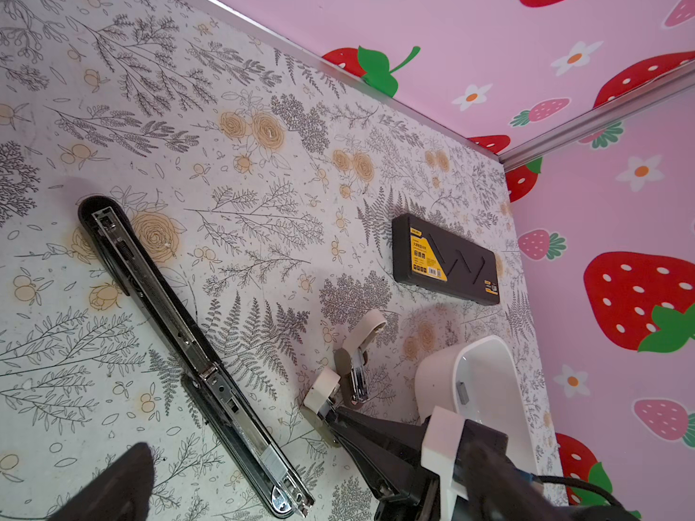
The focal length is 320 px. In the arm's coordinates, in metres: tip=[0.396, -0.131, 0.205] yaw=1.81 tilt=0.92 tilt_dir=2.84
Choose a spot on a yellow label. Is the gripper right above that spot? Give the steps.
Yellow label: pixel (426, 267)
Going straight down, the gripper lands at: (168, 411)
Gap right in the image ≈ 0.309 m
Gap up in the image ≈ 0.158 m
Image right, in the arm's axes = (cos(yaw), sin(yaw)) = (cos(1.81), sin(1.81)) = (-0.237, 0.972)
Image up, in the arm's axes = (-sin(yaw), cos(yaw)) = (-0.972, -0.237)
Move = gap right · image right + gap up · image up = 0.309 · (-0.237, 0.972) + 0.158 · (-0.972, -0.237) = (-0.227, 0.263) m
Target = tip + move = (0.396, -0.131) + (-0.227, 0.263) = (0.169, 0.132) m
Length of the move = √((-0.227)² + 0.263²) = 0.347 m
Lined up (within 0.02 m)? 0.347 ≥ 0.02, so no
